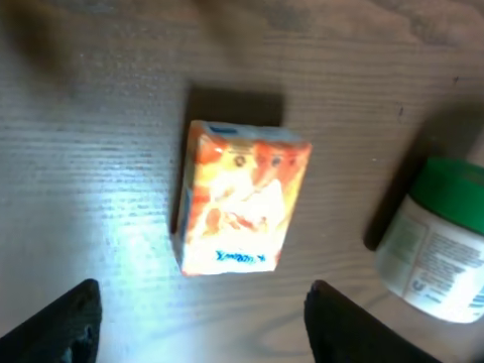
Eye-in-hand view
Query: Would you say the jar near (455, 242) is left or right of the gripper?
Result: right
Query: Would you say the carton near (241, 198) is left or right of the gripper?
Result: right
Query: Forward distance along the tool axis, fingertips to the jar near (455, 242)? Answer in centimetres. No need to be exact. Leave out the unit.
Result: 7
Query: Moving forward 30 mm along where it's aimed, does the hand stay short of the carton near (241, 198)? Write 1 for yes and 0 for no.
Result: 1
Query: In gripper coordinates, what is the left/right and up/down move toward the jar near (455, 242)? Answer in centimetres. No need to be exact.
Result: right 14, then down 4
